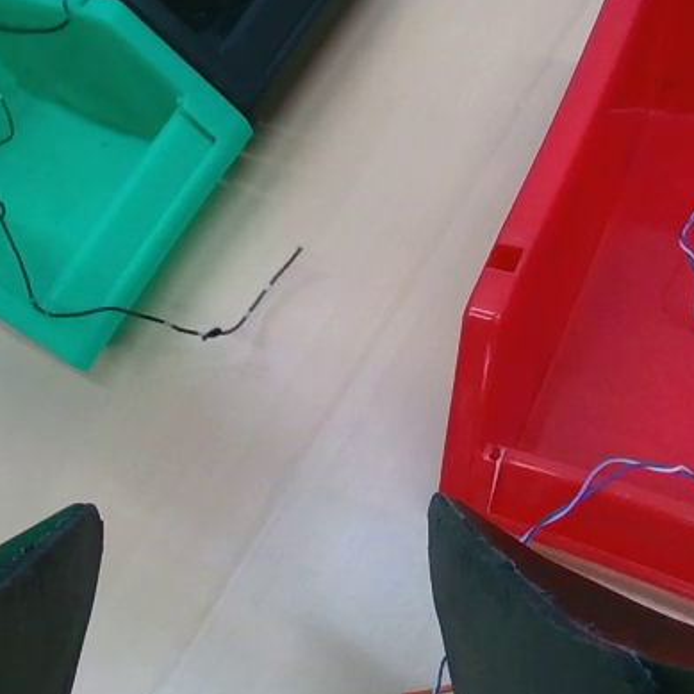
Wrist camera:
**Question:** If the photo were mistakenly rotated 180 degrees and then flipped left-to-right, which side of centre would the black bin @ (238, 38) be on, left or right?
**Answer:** left

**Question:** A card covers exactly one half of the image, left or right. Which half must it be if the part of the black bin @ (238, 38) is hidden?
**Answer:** left

